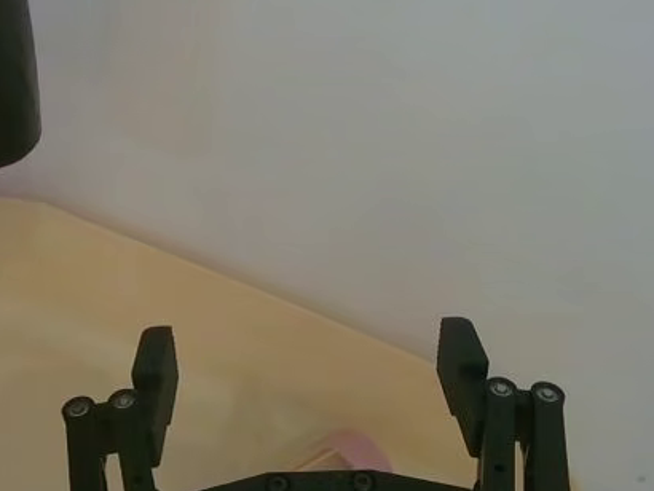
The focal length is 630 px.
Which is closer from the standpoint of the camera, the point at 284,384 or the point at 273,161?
the point at 273,161

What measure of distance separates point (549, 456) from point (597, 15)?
18.3 centimetres

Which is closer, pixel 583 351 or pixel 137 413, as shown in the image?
pixel 137 413

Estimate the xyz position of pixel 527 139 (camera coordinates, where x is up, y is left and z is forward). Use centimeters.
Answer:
(4.7, -8.8, 28.0)

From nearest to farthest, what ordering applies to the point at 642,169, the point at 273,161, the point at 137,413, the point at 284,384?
the point at 137,413 < the point at 642,169 < the point at 273,161 < the point at 284,384

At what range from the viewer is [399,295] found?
34.2 cm

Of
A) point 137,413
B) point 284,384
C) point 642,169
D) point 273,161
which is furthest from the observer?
point 284,384

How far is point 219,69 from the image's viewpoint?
292mm

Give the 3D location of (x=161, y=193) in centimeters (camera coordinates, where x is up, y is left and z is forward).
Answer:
(2.9, 9.1, 33.9)

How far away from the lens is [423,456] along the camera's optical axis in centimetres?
36.2

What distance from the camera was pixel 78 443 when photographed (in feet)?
0.446

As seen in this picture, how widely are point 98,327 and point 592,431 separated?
286 millimetres

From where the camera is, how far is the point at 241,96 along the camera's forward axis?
29.7 centimetres

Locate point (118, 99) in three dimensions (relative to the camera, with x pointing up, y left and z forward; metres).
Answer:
(0.075, 0.108, 0.313)

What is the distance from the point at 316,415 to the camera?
14.22 inches

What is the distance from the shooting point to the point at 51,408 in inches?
12.26

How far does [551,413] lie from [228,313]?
22.0 centimetres

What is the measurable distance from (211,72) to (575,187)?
17.5cm

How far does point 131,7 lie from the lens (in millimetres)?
283

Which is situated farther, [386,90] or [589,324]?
[589,324]

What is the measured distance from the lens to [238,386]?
1.167 ft

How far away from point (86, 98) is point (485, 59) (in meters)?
0.199

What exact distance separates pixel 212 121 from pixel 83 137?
3.09 inches
